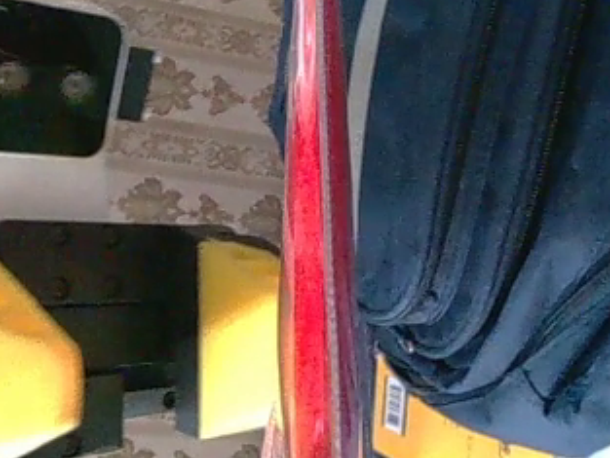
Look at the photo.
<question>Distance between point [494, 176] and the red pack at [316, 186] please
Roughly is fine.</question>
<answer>21 cm</answer>
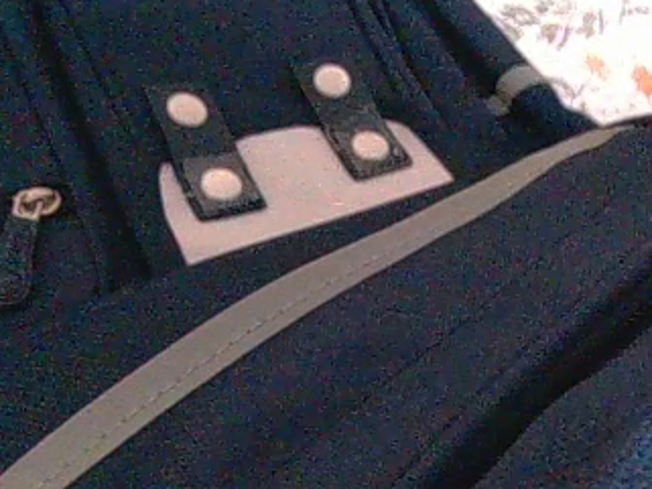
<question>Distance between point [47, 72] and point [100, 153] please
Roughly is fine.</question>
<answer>4 cm</answer>
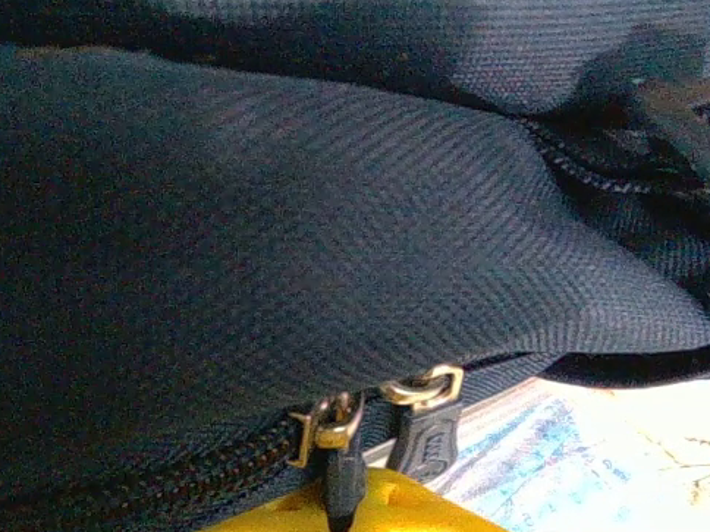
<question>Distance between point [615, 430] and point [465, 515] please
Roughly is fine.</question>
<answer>15 cm</answer>
